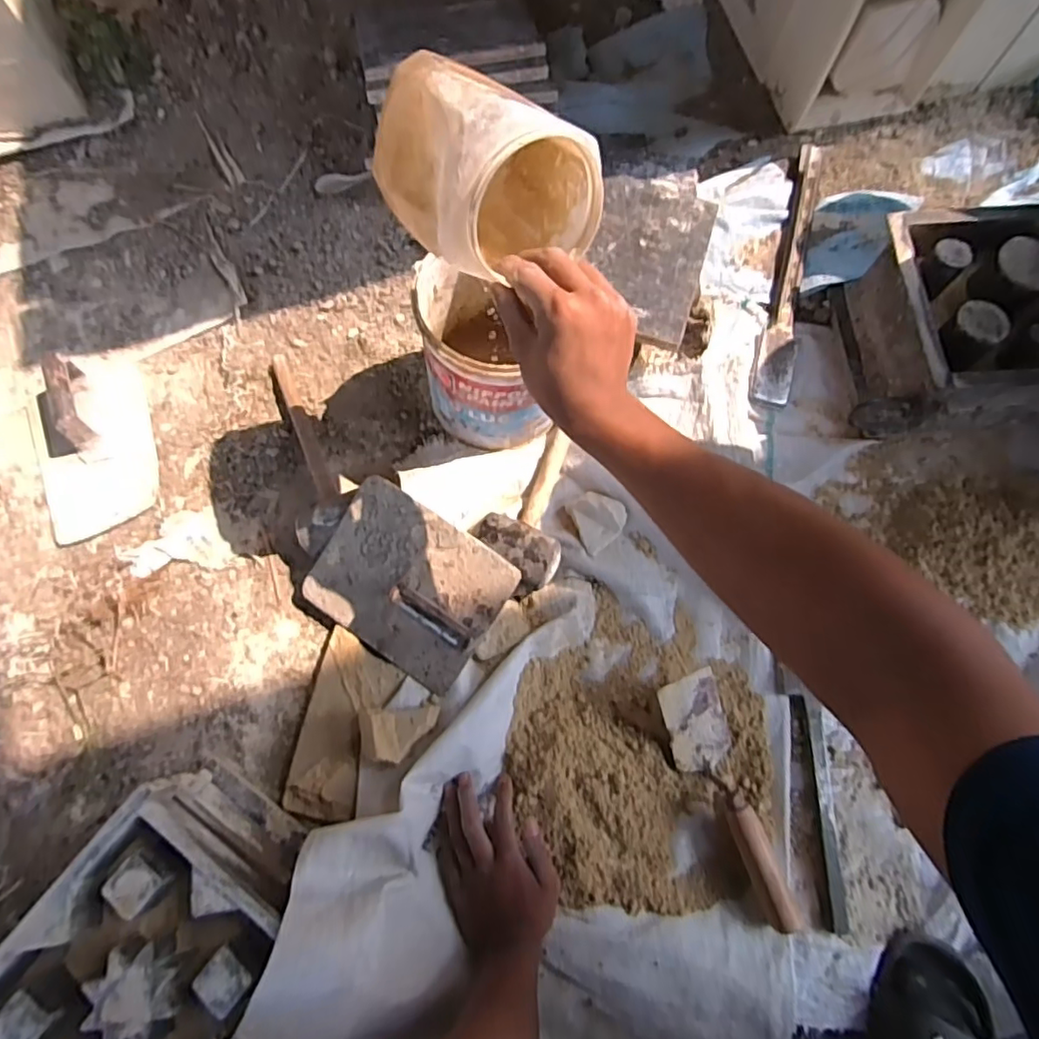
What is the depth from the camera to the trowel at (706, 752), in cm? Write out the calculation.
Opposite edges: (690, 673), (783, 934)
Actual span across the line of sight ~ 29.6 cm
Apparent span = sqrt((783 - 690)**2 + (934 - 673)**2) = 277 px
Focal length ~ 600 px
Depth = focal length * actual span / apparent span = 600 * 29.6 / 277 = 64.1 cm
